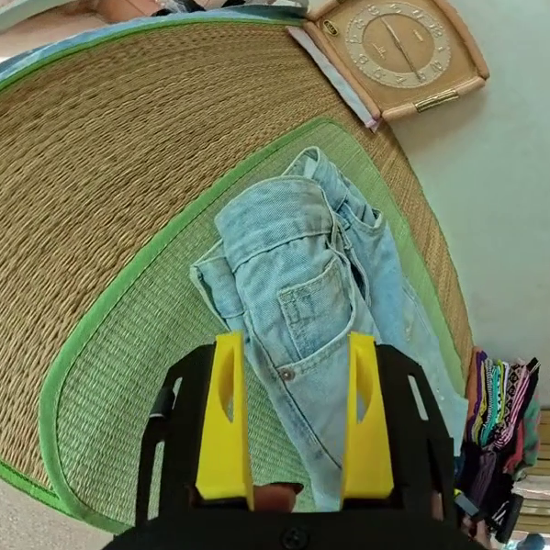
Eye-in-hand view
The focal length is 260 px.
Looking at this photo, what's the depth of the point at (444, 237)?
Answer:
101.9 centimeters.
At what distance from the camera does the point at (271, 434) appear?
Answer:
25.9 centimeters.
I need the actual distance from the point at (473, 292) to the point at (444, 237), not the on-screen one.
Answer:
36.1 centimeters.
